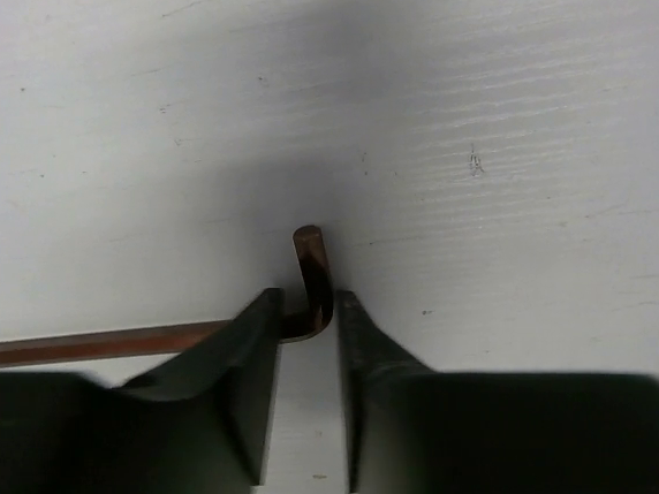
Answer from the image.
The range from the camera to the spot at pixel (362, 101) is 118 millimetres.
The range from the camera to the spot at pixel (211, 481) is 69 millimetres.
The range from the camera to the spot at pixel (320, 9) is 108 millimetres.
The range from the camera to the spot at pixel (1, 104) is 126 millimetres.
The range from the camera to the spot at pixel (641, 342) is 149 millimetres.
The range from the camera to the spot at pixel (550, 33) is 106 millimetres.
